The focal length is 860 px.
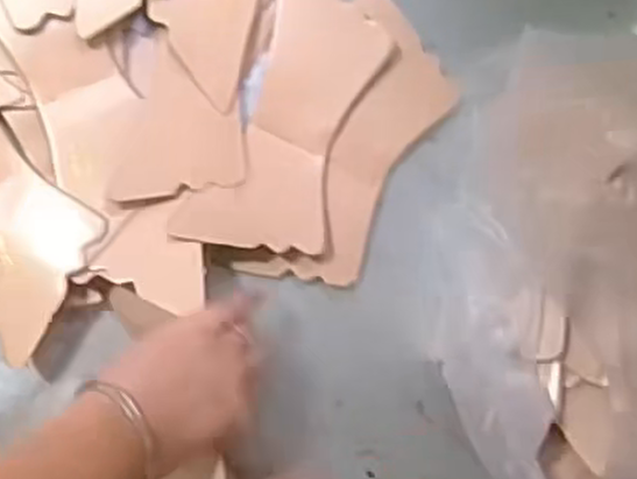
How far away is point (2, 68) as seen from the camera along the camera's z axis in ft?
1.731

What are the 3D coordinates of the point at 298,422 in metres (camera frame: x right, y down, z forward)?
(-0.016, 0.128, 0.617)

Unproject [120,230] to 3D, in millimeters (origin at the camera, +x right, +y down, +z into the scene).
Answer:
(-125, -6, 528)

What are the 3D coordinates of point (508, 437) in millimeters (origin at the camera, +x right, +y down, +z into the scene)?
(102, 108, 499)

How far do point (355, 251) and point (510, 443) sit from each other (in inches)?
6.62

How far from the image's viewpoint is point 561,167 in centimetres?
53.0

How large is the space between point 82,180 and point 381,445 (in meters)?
0.275

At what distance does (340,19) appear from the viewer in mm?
595

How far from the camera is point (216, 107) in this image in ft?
1.846

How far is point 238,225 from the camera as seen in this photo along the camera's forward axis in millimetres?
555

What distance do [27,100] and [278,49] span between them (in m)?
0.175

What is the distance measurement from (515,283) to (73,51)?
319 millimetres

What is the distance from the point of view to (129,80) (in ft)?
1.798

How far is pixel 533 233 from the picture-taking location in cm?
55.5

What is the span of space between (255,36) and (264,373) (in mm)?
236

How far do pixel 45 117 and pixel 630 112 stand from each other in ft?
1.140

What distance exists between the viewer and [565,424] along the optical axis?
0.582 m

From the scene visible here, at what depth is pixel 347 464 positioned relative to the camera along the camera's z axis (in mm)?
615
